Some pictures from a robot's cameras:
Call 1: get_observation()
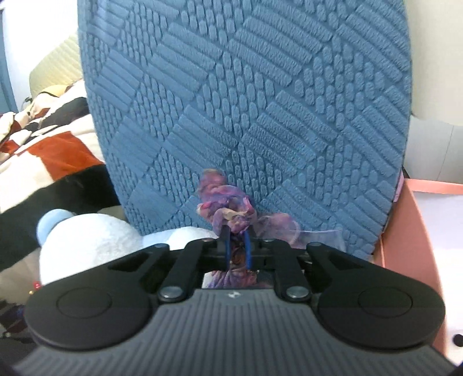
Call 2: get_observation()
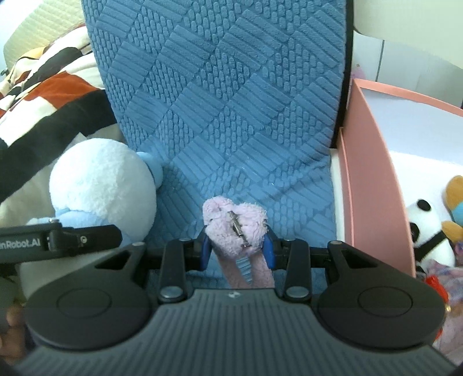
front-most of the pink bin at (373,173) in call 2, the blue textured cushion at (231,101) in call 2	The pink bin
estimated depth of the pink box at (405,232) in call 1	152 millimeters
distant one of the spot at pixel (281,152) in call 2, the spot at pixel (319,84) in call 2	The spot at pixel (281,152) in call 2
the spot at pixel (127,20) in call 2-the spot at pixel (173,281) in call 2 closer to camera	The spot at pixel (173,281) in call 2
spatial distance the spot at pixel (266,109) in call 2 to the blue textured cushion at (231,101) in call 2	45 millimeters
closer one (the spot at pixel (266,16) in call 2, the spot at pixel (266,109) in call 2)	The spot at pixel (266,16) in call 2
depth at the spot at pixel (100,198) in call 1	271 millimeters
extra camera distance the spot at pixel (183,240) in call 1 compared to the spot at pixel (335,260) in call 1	99 millimeters
